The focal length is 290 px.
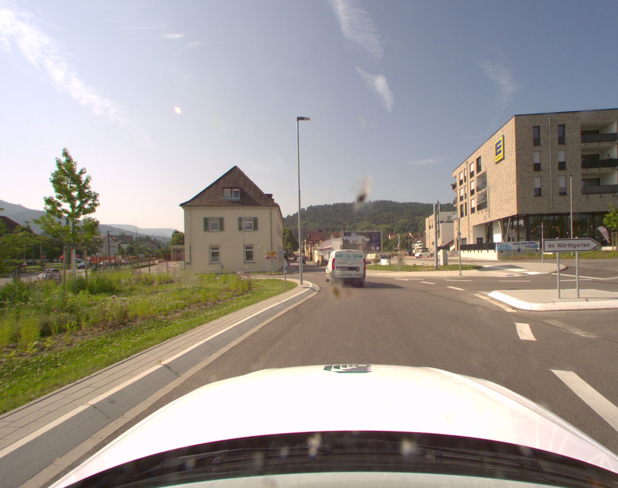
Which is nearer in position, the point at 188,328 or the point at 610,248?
the point at 188,328

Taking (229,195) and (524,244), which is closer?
(524,244)

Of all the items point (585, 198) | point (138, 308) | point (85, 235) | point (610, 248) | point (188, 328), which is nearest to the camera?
point (188, 328)

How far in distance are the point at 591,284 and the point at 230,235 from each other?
3531 cm

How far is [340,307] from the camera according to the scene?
8.43m

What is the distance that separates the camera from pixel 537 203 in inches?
1277

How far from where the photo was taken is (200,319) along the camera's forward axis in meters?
6.67

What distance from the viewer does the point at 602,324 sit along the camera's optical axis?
5535 millimetres

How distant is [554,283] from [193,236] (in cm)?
3670

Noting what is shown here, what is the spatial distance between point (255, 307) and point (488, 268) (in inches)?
825

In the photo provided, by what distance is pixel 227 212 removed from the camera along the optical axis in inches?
1523

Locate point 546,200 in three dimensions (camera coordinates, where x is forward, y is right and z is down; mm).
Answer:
(32261, 28870, -5244)

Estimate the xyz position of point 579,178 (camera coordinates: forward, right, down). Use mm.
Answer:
(31563, 32605, -7860)

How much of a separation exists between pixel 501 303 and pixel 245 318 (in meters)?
7.85

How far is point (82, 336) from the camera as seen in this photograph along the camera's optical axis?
597 cm

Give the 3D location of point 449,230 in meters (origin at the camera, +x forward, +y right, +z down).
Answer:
(66.88, 34.29, -3.25)

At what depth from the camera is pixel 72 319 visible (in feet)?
22.7

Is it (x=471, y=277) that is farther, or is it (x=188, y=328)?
(x=471, y=277)

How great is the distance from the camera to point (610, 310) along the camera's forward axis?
673 centimetres

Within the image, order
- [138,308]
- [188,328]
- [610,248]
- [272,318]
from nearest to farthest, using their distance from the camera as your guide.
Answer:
[188,328], [272,318], [138,308], [610,248]

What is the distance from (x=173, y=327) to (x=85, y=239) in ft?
34.9

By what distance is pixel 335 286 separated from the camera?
14.8 meters

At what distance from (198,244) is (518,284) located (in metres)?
34.9
